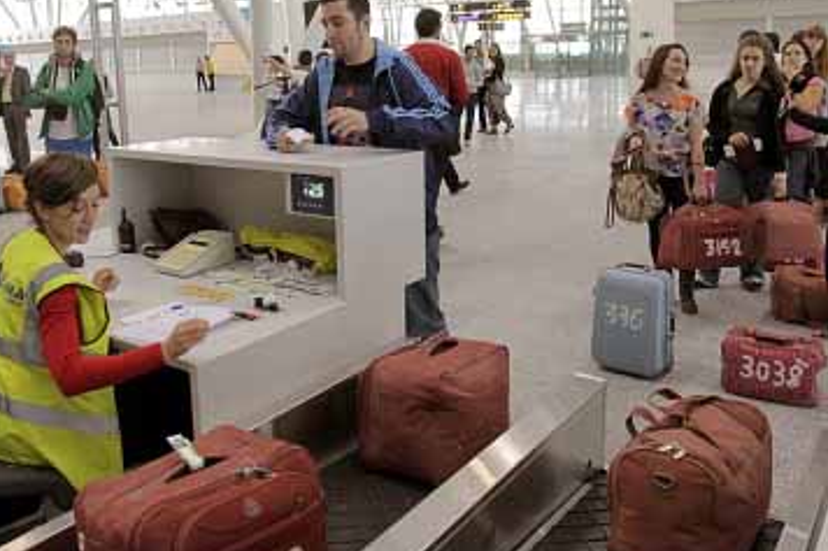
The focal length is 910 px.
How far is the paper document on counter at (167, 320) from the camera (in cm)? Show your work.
Edge pixels: (116, 337), (227, 307)
Actual size ~ 31.4 cm
Size in the image = sqrt((227 - 116)**2 + (337 - 307)**2) = 115 px
Depth = focal length * actual size / size in the image = 910 * 31.4 / 115 = 248.5 cm
